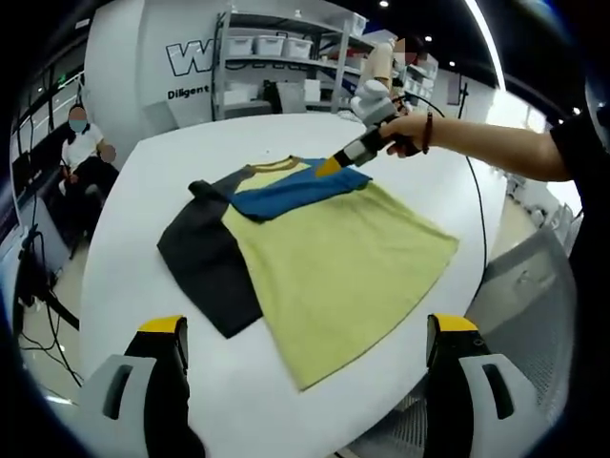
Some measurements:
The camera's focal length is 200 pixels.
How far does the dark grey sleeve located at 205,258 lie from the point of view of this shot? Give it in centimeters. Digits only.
23.7
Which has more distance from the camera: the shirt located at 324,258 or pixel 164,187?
pixel 164,187
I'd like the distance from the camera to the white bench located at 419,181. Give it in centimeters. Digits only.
52.8
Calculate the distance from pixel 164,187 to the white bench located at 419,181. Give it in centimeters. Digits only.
68.1
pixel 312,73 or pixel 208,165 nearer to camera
pixel 208,165
